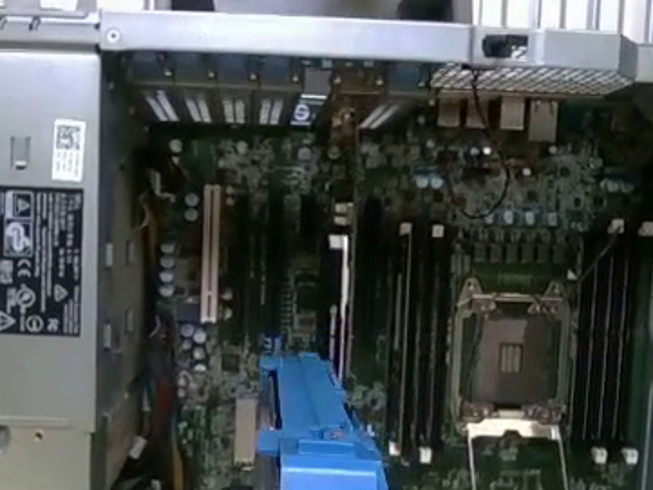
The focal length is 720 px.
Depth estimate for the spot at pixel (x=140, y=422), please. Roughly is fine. approximately 0.43 metres
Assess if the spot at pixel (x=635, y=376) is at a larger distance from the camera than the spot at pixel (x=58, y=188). yes
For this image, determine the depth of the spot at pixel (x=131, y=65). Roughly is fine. approximately 0.33 metres
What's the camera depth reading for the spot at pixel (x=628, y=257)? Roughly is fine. approximately 0.48 metres
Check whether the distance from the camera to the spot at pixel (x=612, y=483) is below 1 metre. yes
